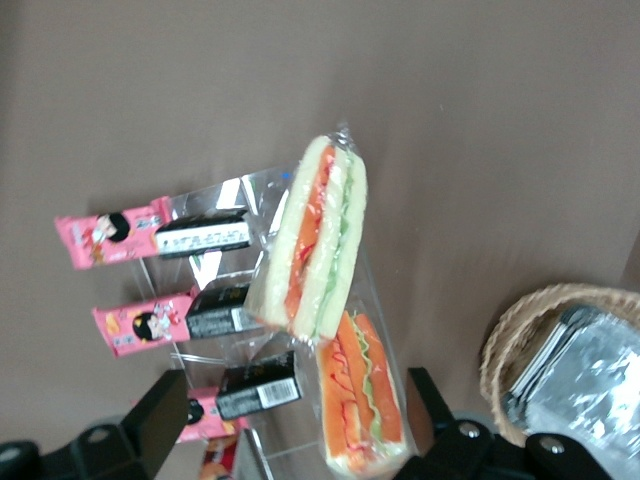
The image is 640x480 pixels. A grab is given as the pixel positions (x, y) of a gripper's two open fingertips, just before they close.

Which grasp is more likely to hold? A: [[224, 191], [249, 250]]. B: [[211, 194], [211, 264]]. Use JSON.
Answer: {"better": "B", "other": "blocked"}

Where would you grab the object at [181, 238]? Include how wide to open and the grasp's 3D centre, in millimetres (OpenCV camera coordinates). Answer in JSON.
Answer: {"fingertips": [[210, 199], [222, 258]], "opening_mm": 53, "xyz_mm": [-94, -10, 335]}

